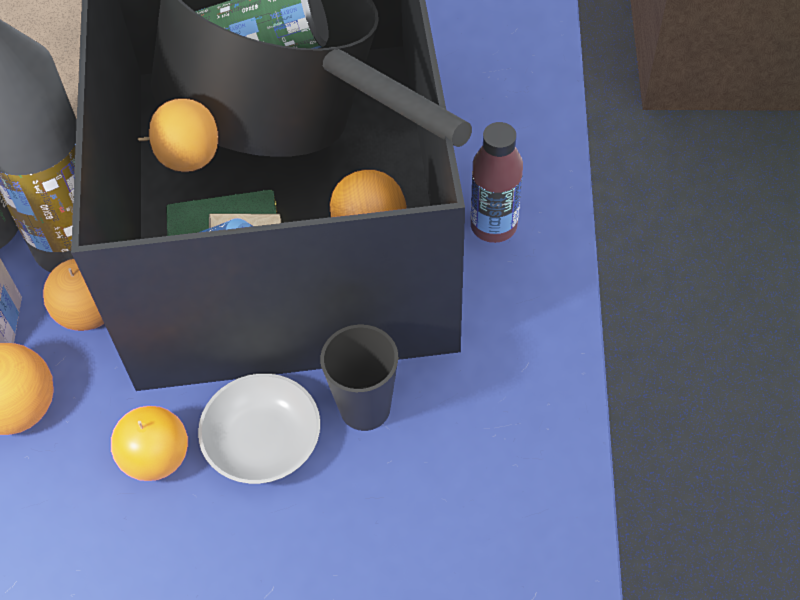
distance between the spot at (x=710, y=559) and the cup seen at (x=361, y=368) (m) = 1.063
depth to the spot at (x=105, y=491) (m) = 1.000
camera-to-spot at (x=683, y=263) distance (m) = 2.180
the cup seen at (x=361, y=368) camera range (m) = 1.022
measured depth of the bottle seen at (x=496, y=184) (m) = 1.055
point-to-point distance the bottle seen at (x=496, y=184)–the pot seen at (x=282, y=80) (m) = 0.215
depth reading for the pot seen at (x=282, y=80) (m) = 1.012
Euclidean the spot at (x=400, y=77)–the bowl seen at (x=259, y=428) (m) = 0.440
